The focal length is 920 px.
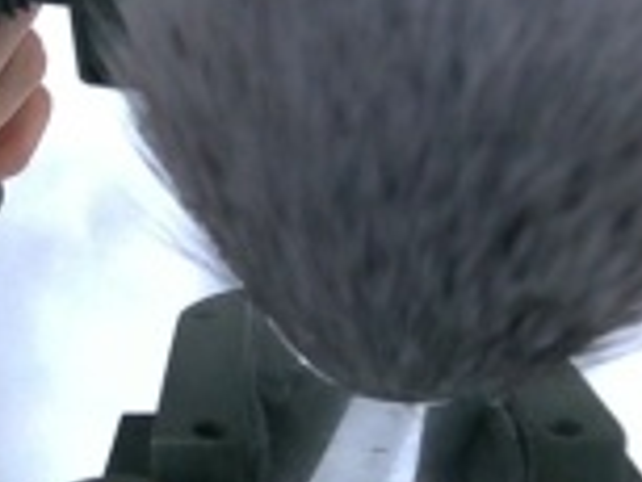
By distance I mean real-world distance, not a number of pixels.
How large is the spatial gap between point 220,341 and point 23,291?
0.22m

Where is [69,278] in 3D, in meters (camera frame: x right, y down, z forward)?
(-0.084, 0.013, 0.297)

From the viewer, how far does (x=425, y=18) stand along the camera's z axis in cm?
5.3

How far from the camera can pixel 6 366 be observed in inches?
11.00

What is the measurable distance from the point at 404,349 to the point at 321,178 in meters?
0.01

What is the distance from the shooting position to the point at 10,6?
0.562 feet

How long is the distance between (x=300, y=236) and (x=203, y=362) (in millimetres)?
33

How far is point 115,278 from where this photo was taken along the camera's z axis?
0.964ft

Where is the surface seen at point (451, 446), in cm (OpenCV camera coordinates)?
(1.3, 2.0, 8.9)

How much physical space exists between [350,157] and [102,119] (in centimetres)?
30.1

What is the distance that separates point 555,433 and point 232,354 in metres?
0.03

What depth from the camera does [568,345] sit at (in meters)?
0.06

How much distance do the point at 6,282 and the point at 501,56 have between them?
10.85 inches

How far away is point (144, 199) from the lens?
313 millimetres

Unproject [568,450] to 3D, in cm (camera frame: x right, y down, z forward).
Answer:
(2.0, 1.7, 7.5)

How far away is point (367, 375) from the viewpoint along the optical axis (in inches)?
2.53

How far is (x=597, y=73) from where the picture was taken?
53 millimetres

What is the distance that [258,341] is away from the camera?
9.1 cm
